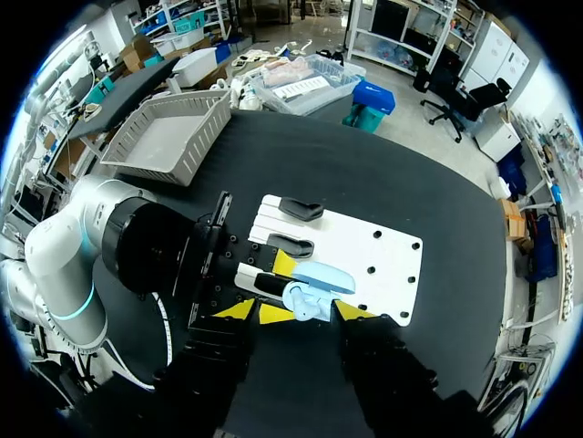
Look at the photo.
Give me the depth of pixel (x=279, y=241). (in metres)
The camera is 0.272 metres from pixel (x=279, y=241).
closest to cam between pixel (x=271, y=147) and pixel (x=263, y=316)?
Pixel (x=263, y=316) is nearer the lens.
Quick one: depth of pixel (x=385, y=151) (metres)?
Maybe 0.370 metres.
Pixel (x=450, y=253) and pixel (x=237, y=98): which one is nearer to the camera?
The nearer one is pixel (x=450, y=253).
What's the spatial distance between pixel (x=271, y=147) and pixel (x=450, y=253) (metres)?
Somewhere around 0.436 metres.
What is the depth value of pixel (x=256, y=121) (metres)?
Its depth is about 0.396 metres.
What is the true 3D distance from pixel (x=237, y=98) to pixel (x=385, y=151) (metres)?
That's roughly 0.740 metres.
